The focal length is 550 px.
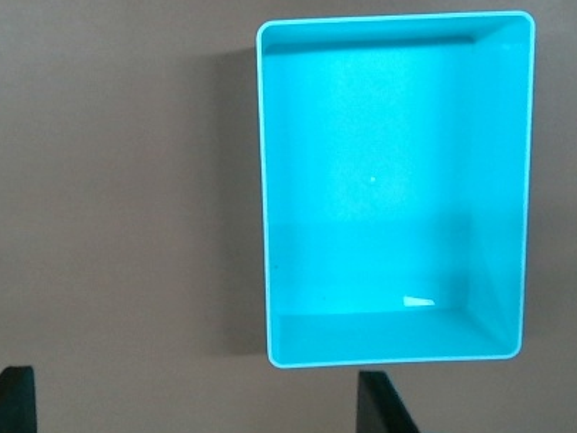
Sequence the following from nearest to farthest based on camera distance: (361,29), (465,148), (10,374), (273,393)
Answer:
(10,374)
(361,29)
(465,148)
(273,393)

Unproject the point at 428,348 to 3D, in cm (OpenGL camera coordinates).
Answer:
(13.3, -12.6, -55.1)

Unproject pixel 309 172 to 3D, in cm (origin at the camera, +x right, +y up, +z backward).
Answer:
(2.1, 4.7, -58.8)

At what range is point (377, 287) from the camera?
61.8 cm

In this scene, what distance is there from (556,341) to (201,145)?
1.472 ft

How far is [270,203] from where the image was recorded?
1.933ft

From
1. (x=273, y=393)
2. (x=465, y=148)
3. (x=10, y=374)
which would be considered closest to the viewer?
(x=10, y=374)

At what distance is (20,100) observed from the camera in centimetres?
54.8

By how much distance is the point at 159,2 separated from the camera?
54.1cm

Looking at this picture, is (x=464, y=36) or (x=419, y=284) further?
(x=419, y=284)

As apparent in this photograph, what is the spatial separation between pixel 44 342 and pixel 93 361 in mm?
58

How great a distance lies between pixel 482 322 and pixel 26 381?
52.8 cm

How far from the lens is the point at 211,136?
0.572 meters

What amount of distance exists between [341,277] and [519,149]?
22.1cm

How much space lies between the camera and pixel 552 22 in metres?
0.576

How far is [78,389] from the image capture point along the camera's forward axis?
2.022ft

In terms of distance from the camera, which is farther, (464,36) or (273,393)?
(273,393)

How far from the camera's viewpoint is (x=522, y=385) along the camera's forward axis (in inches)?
25.72

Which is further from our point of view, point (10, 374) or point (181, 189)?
point (181, 189)

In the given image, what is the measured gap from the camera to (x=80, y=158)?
1.854 ft

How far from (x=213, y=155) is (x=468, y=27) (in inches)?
10.88

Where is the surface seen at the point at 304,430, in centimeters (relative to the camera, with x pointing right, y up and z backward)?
(1.7, -24.4, -64.5)

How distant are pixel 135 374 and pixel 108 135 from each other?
10.60 inches
